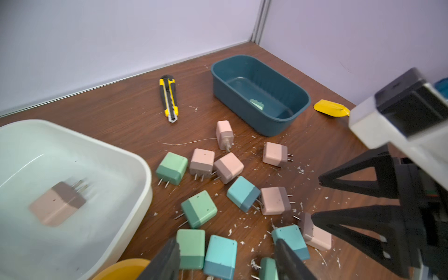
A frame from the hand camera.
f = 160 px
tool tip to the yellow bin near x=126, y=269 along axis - 34 millimeters.
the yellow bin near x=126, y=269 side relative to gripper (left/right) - Left.
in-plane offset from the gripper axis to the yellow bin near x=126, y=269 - Left 105 millimeters and down 92 millimeters.
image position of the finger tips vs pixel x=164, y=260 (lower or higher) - Higher.
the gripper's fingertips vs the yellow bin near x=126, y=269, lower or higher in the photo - Higher.
